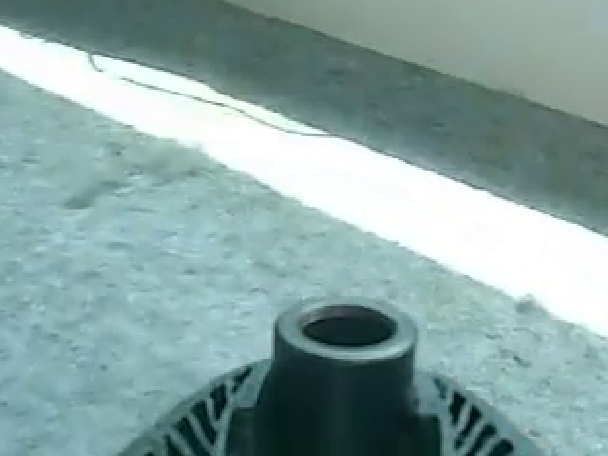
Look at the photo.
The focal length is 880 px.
1. What's the camera depth reading for the surface at (476, 308)? I need it in meters. A rough figure will do. Format: JSON
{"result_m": 0.34}
2. Depth reading at the sleeve at (342, 455)? I need it in meters. A rough figure will do. Format: JSON
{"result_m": 0.11}
3. What's the distance from my viewpoint to the surface at (546, 219)? I need it in meters. A rough figure will do. Format: JSON
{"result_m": 0.39}
4. Need to know if the surface at (455, 182) is further from the camera than the surface at (433, 43). Format: JSON
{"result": false}
5. Depth to the surface at (425, 104), please. I need it in meters. A rough figure will do. Format: JSON
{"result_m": 0.48}
6. distance from camera to the surface at (57, 4)? I need it in meters. A rough figure will do. Format: JSON
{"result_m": 0.57}
